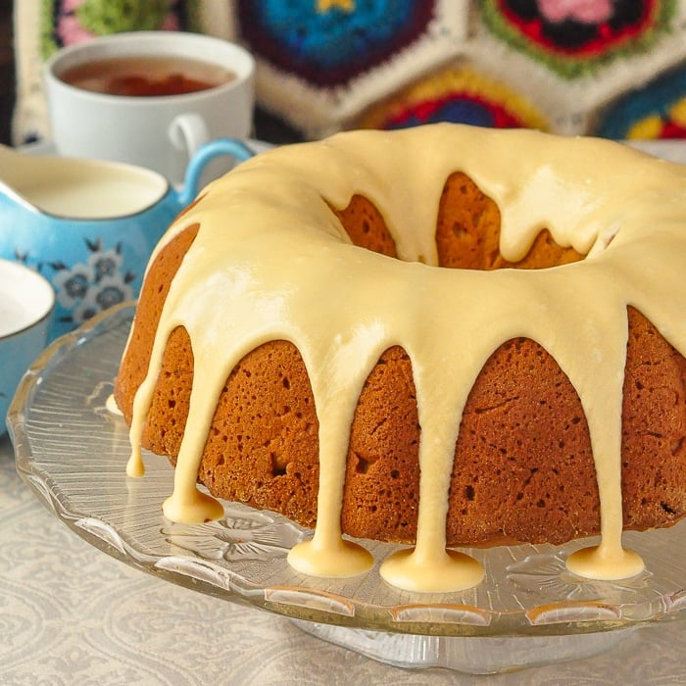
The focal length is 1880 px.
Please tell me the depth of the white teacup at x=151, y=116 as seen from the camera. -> 33.9 inches.
